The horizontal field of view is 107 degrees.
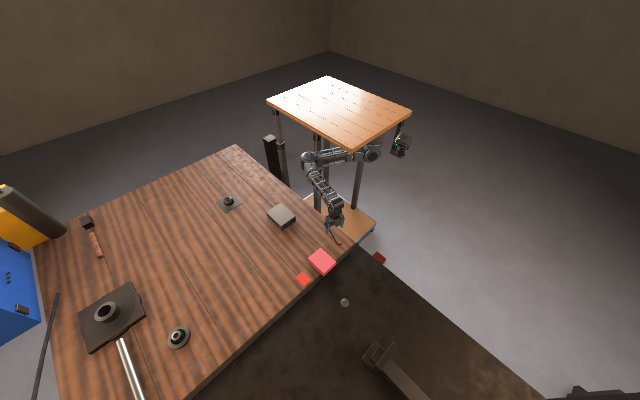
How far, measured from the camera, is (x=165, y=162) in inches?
126.63

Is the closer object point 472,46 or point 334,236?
point 334,236

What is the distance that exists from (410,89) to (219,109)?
3613 millimetres

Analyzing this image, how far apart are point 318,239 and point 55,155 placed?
13.674 feet

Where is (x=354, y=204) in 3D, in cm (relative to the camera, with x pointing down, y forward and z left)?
(4.5, 241.9, -34.8)

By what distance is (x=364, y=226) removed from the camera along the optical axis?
7.698 feet

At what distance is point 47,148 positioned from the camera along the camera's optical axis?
11.234ft

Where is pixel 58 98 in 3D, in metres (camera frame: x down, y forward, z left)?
(-1.432, 3.384, 3.690)

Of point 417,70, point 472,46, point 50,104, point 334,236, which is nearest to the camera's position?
point 334,236

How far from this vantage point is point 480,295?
2.040 metres

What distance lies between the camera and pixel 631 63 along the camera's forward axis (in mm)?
2988

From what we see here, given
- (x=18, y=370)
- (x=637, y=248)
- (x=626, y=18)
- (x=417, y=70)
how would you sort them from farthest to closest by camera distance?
(x=417, y=70), (x=626, y=18), (x=637, y=248), (x=18, y=370)

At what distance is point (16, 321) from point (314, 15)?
21.447 ft

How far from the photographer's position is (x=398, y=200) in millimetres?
2762

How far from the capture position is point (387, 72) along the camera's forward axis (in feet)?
17.296

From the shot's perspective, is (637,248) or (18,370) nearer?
(18,370)

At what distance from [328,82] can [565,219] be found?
2.908m

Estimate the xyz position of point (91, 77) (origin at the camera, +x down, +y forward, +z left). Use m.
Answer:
(-1.787, 3.499, 3.333)

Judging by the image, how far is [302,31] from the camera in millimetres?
5436

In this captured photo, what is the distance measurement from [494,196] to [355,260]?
233.9cm

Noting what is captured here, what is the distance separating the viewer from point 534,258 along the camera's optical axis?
2.271 meters

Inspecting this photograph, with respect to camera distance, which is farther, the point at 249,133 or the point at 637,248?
the point at 249,133

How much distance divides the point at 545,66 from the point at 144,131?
6123 mm
